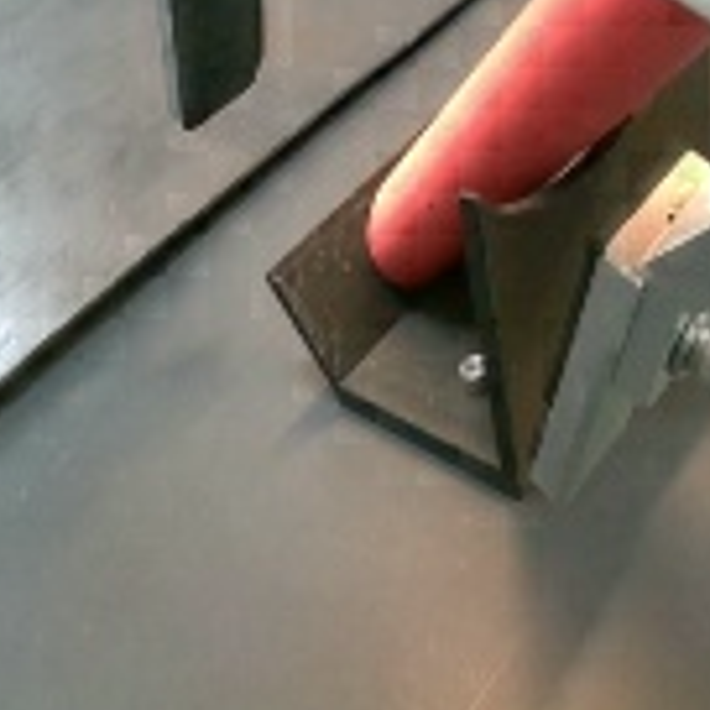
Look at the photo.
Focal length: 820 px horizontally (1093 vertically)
Depth check: is the spot at (670, 602) in front of the spot at (169, 629) from the camera's point of view? Yes or no?
Answer:
Yes
In this picture, how far from the camera is the spot at (39, 13) in cm?
Answer:
41.7 centimeters
depth of the spot at (247, 180)
Answer in cm.
Answer:
43.8 centimeters
